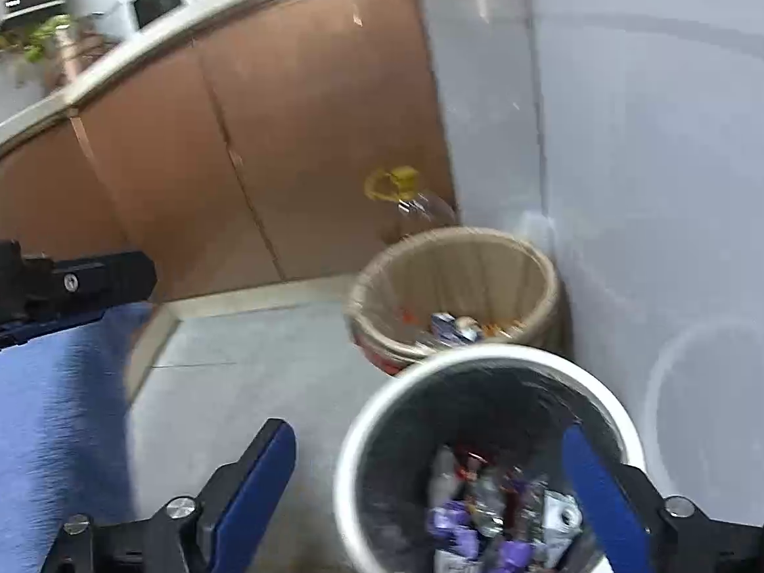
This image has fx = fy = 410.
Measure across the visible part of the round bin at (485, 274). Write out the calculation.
Physical size ≈ 28.5 cm
Edge pixels: (345, 311), (557, 280)
Apparent size = √((557 − 345)² + (311 − 280)²) = 214 px
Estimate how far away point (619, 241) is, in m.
0.317
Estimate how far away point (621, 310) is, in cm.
33.6
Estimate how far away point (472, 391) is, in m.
0.397
